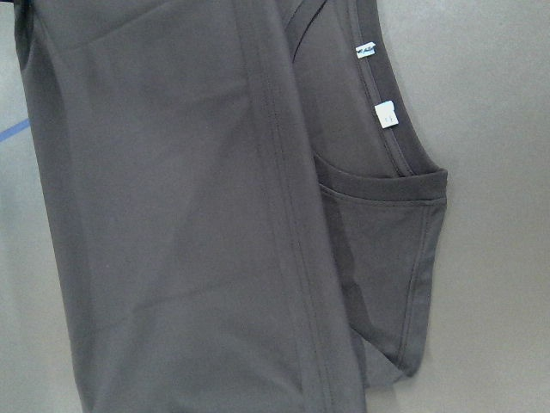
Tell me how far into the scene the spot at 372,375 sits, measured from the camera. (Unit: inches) 11.3 inches
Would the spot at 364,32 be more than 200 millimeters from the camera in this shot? Yep
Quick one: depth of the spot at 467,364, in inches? 10.6 inches
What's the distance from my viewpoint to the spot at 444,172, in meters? 0.282 meters
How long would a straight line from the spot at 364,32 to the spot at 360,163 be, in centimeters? 10.3 centimeters
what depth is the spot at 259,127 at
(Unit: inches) 13.1 inches
